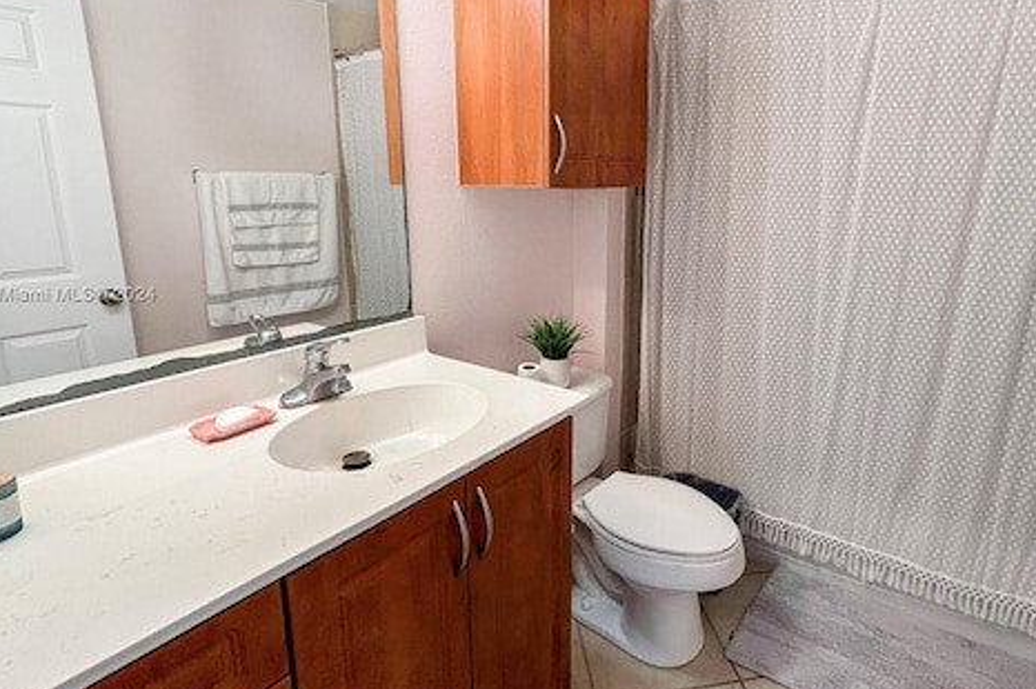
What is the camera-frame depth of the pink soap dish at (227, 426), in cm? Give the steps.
Edges: (192, 438), (273, 408)
Actual size across the view ≈ 16.1 cm
Size in the image = sqrt((273 - 192)^2 + (438 - 408)^2) = 86 px
Focal length ≈ 590 px
Distance = focal length * actual size / size in the image = 590 * 16.1 / 86 = 110.5 cm
